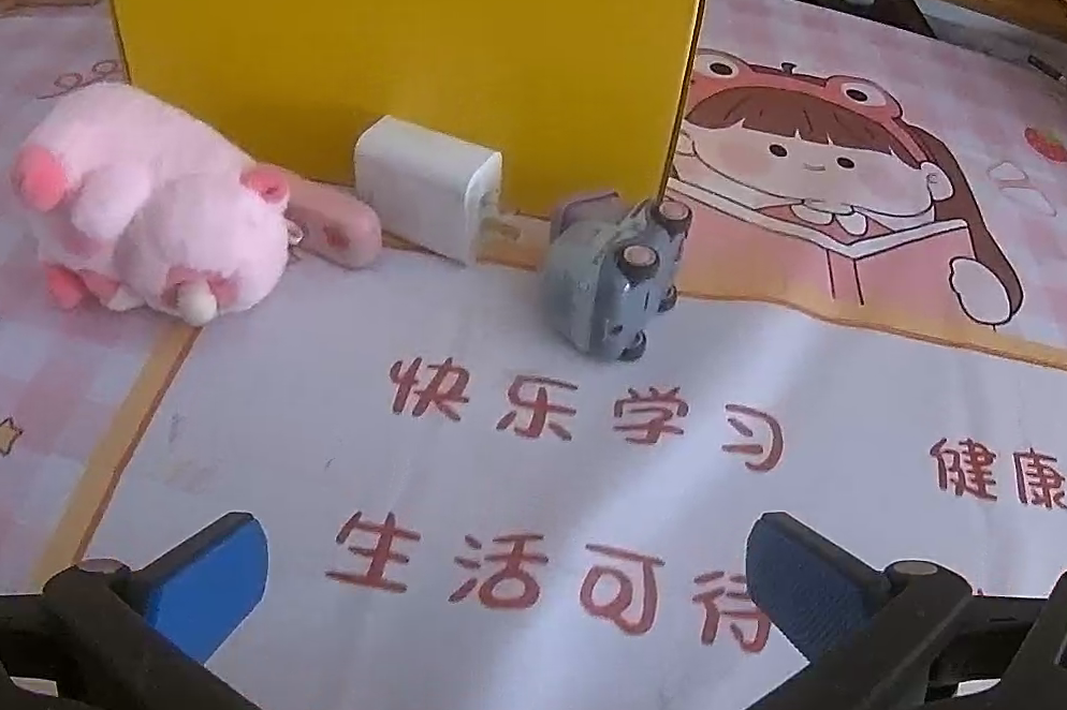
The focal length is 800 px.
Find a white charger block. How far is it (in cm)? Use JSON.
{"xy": [426, 185], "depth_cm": 29.0}
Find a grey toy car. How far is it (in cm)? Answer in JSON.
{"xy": [615, 278], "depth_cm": 25.5}
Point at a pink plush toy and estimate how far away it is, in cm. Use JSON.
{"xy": [152, 202], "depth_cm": 24.6}
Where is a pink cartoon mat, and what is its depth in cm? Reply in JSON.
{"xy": [528, 431], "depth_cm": 26.0}
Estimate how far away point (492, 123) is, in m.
0.302
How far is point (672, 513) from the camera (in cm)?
24.1
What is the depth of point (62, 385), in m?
0.260
